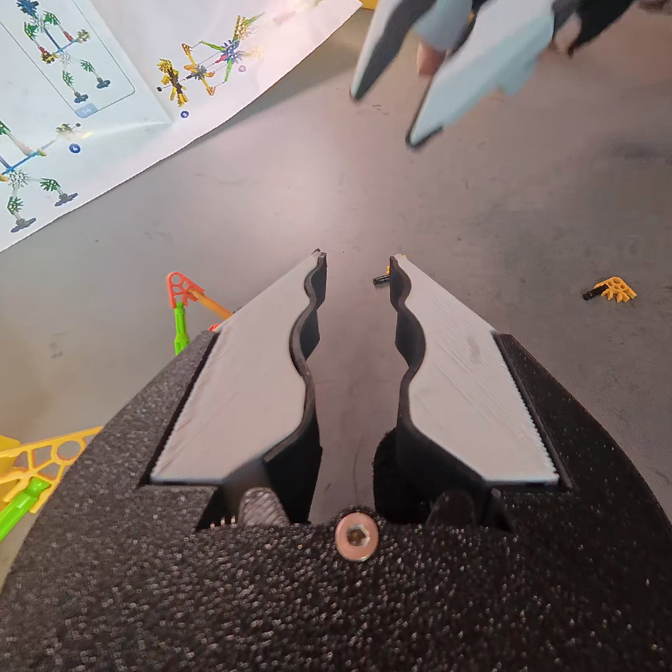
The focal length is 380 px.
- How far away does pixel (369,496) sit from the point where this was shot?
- ~0.170 m.
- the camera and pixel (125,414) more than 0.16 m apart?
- No.
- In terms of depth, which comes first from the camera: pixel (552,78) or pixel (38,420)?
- Pixel (38,420).
